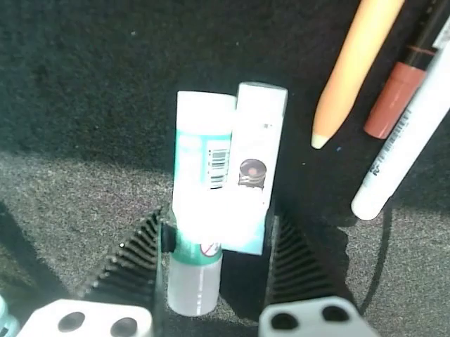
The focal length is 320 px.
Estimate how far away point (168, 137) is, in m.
0.13
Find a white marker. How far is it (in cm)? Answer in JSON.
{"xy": [404, 147], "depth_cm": 11.5}
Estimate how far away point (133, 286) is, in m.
0.09
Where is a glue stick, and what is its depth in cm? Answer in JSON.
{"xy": [200, 182], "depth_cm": 11.5}
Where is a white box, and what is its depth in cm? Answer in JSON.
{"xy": [256, 182], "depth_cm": 11.6}
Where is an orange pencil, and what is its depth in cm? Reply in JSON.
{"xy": [351, 70], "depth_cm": 10.2}
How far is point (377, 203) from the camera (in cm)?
12.7
